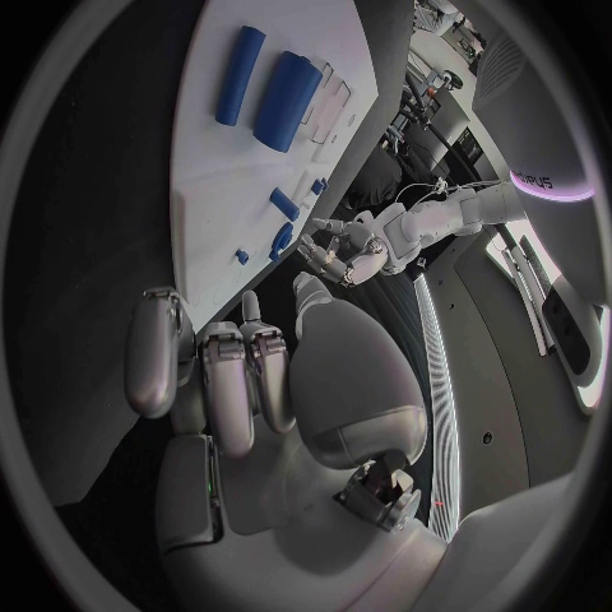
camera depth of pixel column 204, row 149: 0.09m
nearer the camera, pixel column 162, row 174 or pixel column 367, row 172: Pixel column 162, row 174
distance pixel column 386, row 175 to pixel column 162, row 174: 1.63m
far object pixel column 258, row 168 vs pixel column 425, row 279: Pixel column 425, row 279
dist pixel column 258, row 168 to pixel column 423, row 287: 4.02m
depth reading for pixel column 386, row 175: 1.21m
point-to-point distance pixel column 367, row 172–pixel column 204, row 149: 1.54m
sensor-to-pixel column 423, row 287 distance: 3.15m
